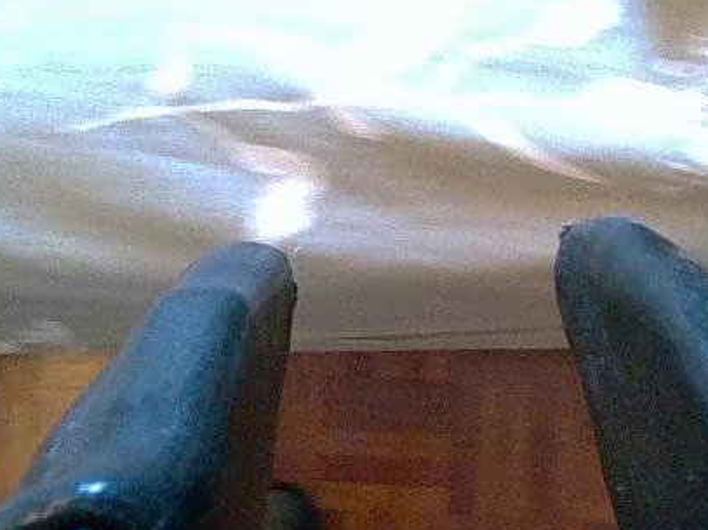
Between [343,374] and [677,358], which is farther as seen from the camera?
[343,374]

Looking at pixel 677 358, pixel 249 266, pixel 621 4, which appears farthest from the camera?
pixel 621 4

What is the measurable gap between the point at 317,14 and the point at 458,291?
0.429 feet

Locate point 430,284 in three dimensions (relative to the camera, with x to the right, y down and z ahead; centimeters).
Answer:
(3.4, 0.9, 31.3)

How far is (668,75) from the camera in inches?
10.31

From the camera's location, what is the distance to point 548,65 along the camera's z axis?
26.6cm

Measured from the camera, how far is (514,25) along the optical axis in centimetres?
26.9

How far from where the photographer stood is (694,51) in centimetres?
26.1

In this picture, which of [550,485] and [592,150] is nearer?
[592,150]

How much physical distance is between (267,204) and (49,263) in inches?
4.17

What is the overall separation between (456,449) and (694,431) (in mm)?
669

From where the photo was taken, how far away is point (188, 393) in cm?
6.2

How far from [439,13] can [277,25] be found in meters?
0.063

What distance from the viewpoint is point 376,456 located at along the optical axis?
709 millimetres

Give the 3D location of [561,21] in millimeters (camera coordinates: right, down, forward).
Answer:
(79, -93, 267)

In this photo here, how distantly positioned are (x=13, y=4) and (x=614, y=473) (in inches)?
11.68

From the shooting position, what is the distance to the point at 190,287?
0.077 meters

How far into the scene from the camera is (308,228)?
294 millimetres

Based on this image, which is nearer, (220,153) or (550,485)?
(220,153)

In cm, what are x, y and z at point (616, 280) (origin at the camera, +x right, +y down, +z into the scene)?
(3.0, 0.2, 7.8)

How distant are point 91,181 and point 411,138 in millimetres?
130

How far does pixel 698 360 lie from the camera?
61 mm

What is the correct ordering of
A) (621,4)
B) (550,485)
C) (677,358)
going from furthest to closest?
1. (550,485)
2. (621,4)
3. (677,358)
